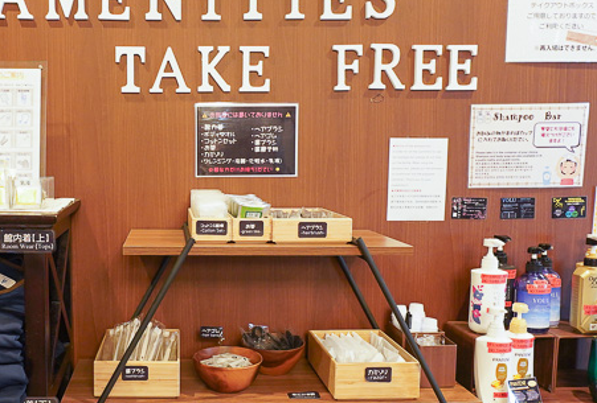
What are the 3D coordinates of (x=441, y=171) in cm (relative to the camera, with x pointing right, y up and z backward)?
(50, 11, -210)

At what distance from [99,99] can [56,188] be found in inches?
13.8

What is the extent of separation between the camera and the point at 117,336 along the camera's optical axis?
177cm

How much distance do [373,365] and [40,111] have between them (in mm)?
1346

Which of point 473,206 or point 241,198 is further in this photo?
point 473,206

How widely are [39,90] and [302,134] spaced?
922 mm

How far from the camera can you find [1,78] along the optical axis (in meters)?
1.75

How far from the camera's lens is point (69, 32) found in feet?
6.05

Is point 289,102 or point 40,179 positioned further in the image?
point 289,102

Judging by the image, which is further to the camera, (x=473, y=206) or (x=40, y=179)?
(x=473, y=206)

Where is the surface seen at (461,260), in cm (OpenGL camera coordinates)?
(59, -22, -215)

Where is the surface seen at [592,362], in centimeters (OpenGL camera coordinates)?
(96, -54, -198)

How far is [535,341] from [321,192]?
898 mm

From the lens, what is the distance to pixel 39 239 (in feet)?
4.61

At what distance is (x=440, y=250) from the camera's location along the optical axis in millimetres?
2131

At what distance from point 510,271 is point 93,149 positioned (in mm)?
1520

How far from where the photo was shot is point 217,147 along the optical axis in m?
1.95

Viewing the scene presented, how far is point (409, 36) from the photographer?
205cm

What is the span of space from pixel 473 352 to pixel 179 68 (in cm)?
140

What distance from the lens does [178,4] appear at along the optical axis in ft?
6.20

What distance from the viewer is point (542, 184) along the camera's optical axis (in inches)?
85.2
